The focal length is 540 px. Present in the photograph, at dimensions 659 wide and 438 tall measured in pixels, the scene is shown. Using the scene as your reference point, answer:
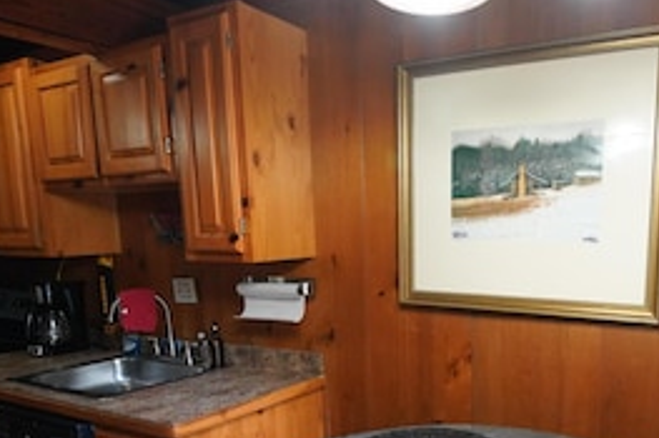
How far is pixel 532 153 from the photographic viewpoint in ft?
5.25

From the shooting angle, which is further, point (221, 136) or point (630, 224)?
point (221, 136)

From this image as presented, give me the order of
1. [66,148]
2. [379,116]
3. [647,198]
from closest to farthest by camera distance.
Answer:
1. [647,198]
2. [379,116]
3. [66,148]

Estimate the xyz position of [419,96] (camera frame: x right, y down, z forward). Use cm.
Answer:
(33, -39, 186)

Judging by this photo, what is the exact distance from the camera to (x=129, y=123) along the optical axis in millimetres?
2334

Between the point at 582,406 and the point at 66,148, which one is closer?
the point at 582,406

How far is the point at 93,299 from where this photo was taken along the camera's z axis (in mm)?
2918

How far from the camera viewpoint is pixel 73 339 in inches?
111

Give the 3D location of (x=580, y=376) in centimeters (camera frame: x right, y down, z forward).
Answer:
(78, 48, 148)

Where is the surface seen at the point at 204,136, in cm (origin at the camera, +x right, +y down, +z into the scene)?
(-38, -25, 206)

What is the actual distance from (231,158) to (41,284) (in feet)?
4.73

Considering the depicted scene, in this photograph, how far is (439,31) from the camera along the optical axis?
183 centimetres

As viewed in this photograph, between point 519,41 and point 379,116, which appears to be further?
point 379,116

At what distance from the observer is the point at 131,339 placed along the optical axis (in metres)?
2.55

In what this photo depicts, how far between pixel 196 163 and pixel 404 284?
836 millimetres

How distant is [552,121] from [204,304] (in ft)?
5.45

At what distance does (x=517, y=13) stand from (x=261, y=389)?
4.91 ft

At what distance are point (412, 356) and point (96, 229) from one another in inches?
64.2

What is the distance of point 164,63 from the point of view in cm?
221

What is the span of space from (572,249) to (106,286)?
7.23 ft

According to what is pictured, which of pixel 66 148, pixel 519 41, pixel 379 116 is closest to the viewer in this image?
pixel 519 41

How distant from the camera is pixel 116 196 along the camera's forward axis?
2.84 m

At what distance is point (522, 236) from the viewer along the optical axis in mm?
1614
